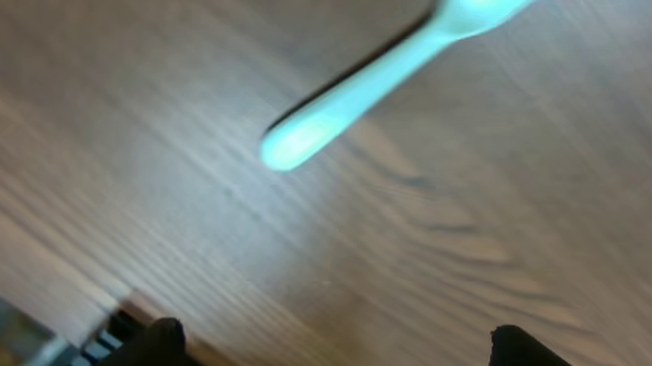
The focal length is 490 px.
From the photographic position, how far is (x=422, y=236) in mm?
254

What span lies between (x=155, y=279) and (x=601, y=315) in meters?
0.254

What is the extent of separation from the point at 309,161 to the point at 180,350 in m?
0.154

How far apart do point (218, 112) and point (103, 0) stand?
6.9 cm

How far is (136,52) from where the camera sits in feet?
0.743

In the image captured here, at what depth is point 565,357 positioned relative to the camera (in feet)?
0.923

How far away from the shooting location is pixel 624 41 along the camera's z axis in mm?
192

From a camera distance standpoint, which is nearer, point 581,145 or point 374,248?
point 581,145

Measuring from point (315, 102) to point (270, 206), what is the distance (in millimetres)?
64

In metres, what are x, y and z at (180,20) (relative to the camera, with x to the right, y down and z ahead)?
(-0.064, -0.072, 0.216)

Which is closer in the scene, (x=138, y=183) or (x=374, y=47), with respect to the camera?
(x=374, y=47)

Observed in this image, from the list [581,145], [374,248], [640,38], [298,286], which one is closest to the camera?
[640,38]

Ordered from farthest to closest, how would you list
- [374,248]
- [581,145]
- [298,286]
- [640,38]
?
[298,286] → [374,248] → [581,145] → [640,38]

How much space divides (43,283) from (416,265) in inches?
9.19

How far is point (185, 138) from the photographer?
0.807 feet

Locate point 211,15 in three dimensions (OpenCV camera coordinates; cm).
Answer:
(-5.0, -7.3, 21.3)

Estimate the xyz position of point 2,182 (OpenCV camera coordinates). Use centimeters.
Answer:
(-18.1, -0.1, 27.8)

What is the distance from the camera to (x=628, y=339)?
26.8cm

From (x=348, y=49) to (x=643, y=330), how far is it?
0.725 ft

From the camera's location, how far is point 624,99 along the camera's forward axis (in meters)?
0.204

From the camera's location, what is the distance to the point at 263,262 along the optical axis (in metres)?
0.279

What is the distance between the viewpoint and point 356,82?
0.710 feet

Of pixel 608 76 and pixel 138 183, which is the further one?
pixel 138 183
